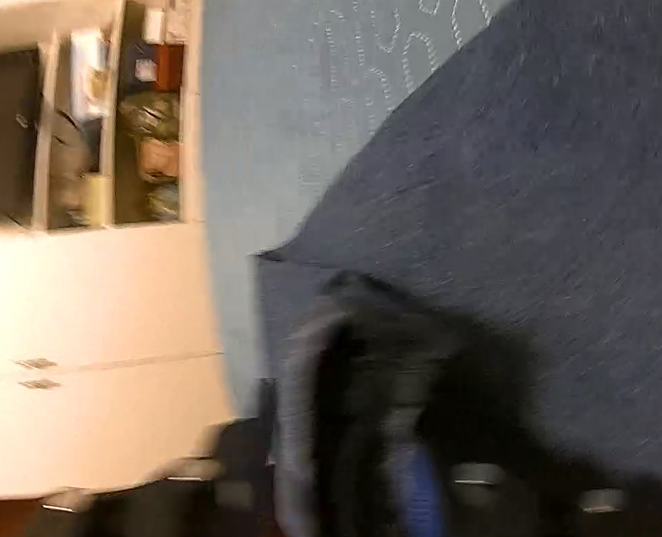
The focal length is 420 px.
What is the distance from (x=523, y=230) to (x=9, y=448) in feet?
5.69

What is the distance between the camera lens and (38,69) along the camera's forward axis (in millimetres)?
1199

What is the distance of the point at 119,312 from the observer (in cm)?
128.3

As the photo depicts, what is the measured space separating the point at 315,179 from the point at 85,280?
1.27 m

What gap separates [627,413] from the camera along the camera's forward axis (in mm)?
87

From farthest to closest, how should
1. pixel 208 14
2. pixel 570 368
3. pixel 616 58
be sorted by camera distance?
1. pixel 208 14
2. pixel 570 368
3. pixel 616 58

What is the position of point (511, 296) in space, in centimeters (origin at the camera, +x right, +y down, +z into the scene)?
(5.8, 0.9, 12.7)

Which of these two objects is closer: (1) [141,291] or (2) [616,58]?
(2) [616,58]

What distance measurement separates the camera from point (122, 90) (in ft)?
4.40

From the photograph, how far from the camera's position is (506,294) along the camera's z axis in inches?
5.05

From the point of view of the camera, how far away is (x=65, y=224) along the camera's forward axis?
1.26 meters

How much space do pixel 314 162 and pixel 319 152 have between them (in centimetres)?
1.0

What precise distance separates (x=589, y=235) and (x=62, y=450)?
5.461 feet

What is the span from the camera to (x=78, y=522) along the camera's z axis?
0.06 m

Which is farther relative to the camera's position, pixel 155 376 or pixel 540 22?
pixel 155 376

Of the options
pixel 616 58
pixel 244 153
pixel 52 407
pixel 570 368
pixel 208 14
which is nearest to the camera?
pixel 616 58

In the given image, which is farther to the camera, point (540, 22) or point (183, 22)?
point (183, 22)

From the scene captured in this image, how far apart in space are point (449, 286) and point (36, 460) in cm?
166.8

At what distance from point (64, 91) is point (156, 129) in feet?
1.38

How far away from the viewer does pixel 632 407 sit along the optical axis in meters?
0.09

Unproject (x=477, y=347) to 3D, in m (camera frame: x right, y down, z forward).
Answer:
(0.053, 0.028, 0.143)

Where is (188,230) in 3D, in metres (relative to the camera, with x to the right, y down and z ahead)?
(-0.496, -0.136, 1.400)

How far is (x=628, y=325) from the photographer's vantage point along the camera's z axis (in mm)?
88
